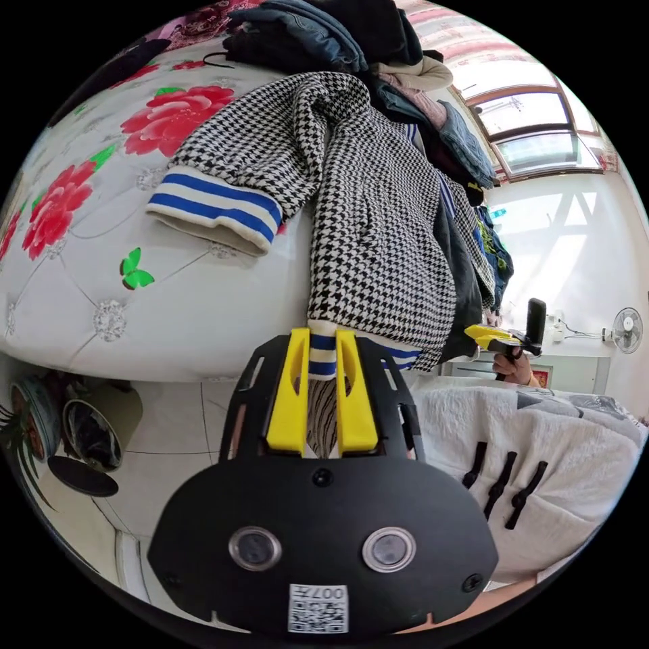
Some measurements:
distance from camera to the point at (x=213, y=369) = 150 millimetres.
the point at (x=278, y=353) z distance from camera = 99 millimetres.
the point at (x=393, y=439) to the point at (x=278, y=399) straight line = 49 millimetres.
